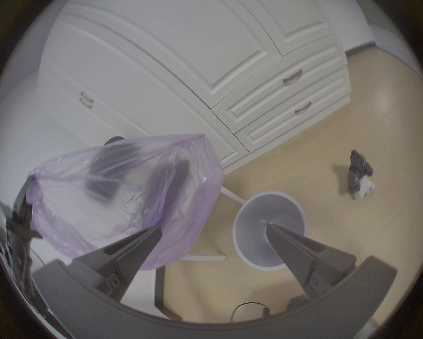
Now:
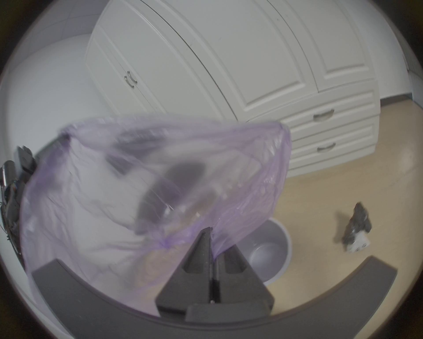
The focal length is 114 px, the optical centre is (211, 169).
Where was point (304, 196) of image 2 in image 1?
[295, 160]
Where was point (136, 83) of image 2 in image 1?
[92, 101]
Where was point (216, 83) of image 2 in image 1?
[174, 75]
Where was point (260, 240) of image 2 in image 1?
[269, 216]
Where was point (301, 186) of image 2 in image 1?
[289, 152]
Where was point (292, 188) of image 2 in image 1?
[281, 157]
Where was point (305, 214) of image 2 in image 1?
[302, 177]
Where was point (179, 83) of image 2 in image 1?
[136, 86]
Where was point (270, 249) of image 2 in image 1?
[281, 222]
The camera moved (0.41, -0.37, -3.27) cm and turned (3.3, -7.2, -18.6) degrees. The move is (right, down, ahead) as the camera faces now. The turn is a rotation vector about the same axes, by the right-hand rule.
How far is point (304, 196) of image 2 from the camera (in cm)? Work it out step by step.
In image 1: (295, 160)
Lens distortion: too large to triangulate
Depth by eye ≈ 50.2 cm
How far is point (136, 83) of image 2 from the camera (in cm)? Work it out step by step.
In image 1: (92, 101)
Lens distortion: too large to triangulate
Depth by eye ≈ 51.2 cm
